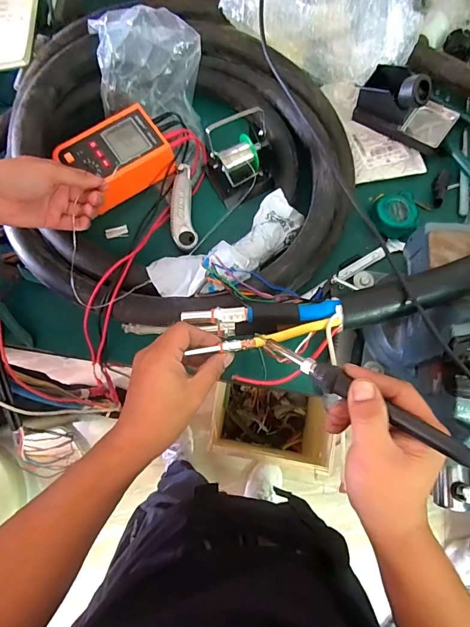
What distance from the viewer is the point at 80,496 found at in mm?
297

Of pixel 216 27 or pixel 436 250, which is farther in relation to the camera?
pixel 216 27

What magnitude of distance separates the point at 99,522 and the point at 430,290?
0.376 meters

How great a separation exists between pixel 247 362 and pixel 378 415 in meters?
0.283

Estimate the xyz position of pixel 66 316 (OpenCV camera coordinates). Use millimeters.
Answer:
(-257, 5, 582)

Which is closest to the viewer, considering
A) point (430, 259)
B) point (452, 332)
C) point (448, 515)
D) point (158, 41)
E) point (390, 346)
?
point (452, 332)

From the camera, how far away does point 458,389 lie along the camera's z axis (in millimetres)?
335

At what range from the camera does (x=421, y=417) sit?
0.270 meters

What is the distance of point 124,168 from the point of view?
57.1cm

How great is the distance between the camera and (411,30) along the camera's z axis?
1.979 ft

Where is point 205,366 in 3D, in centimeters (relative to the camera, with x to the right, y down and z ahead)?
(-2.7, 5.0, 35.9)

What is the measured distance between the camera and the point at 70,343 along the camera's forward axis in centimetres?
58.6

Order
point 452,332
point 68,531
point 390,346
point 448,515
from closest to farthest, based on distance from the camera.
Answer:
point 68,531, point 452,332, point 390,346, point 448,515

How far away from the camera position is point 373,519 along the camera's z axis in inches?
10.94

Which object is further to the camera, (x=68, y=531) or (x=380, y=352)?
(x=380, y=352)

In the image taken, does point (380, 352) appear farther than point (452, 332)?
Yes

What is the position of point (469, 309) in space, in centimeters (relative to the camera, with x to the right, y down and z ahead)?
(23.9, -0.4, 38.8)

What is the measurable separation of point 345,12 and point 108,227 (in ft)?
1.712

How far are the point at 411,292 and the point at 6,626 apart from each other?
427mm

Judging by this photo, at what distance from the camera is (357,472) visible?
0.277 m

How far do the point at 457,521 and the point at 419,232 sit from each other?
1.220 metres

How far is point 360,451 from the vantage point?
0.889 ft

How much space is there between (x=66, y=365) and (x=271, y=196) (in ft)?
3.842
